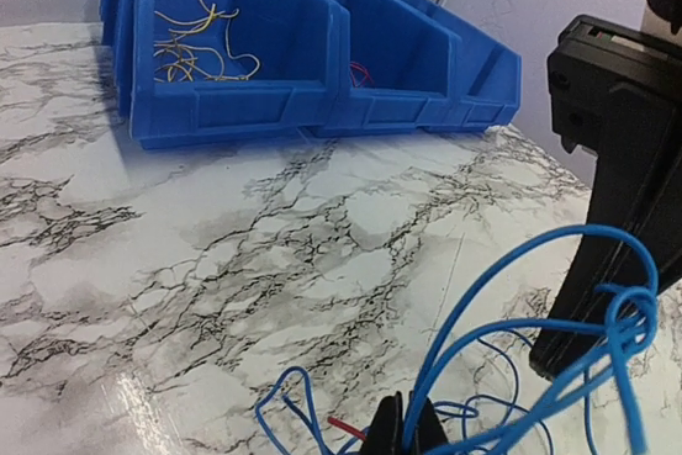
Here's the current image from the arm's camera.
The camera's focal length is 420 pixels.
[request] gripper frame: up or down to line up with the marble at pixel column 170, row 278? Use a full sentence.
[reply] In the tool frame, pointing straight at the marble at pixel column 170, row 278 requires the gripper to move down.
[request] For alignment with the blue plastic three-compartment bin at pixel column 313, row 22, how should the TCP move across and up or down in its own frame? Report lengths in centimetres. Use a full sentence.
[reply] The sideways and vertical offset from the gripper's axis to the blue plastic three-compartment bin at pixel column 313, row 22 is 7.1 centimetres left and 8.5 centimetres up.
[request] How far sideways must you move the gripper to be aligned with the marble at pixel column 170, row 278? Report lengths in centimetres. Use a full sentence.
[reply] The TCP must translate sideways to align with the marble at pixel column 170, row 278, by 12.2 centimetres left.
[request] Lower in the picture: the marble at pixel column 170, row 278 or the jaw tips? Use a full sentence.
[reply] The jaw tips are lower in the picture.
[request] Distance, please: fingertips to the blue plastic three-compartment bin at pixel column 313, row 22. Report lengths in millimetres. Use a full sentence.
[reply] The distance from the fingertips to the blue plastic three-compartment bin at pixel column 313, row 22 is 289 millimetres.
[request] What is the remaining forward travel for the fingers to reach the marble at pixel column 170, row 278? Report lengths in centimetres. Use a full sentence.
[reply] Along the gripper's pointing direction, the marble at pixel column 170, row 278 lies ahead of the fingertips by 9.3 centimetres.
